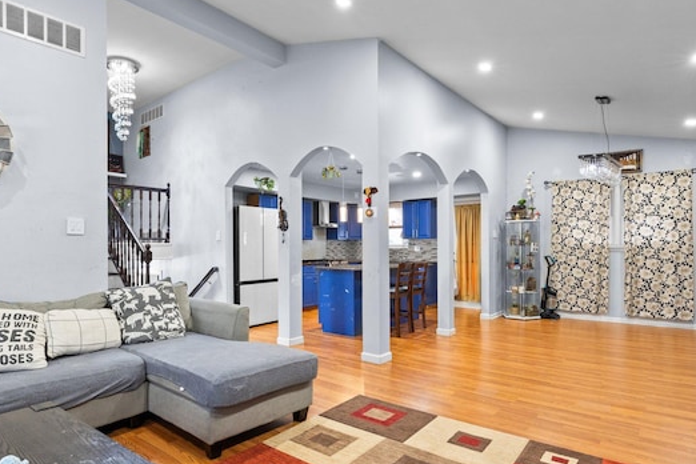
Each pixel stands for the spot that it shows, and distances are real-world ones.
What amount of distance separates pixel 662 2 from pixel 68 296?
4.90 m

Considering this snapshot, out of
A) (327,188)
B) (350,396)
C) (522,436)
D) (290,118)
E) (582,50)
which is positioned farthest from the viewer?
(327,188)

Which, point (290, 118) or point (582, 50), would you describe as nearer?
point (582, 50)

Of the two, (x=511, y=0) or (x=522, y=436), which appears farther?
(x=511, y=0)

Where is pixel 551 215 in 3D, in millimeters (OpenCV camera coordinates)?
(3458, -273, 7759)

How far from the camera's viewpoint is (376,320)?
15.3 feet

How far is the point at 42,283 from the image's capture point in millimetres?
3096

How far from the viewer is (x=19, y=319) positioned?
255 cm

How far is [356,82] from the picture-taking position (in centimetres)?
485

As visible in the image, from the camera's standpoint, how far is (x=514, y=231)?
774cm

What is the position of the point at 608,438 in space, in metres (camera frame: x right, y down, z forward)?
(1.68, 1.34, 2.90)

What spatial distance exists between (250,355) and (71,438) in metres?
1.24

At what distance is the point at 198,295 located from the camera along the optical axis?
6439 millimetres

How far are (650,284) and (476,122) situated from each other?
359cm

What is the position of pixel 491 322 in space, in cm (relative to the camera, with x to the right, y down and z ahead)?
(228, 145, 715)

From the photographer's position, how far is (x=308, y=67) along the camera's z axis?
205 inches

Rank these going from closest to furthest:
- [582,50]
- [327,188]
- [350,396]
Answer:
[350,396], [582,50], [327,188]

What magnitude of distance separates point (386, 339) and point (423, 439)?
1.95 meters

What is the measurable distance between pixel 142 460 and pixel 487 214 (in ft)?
22.1

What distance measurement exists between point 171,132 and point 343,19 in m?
3.80

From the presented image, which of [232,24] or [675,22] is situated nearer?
[675,22]

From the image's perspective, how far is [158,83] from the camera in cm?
663

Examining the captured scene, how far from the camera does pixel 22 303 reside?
2.84 meters
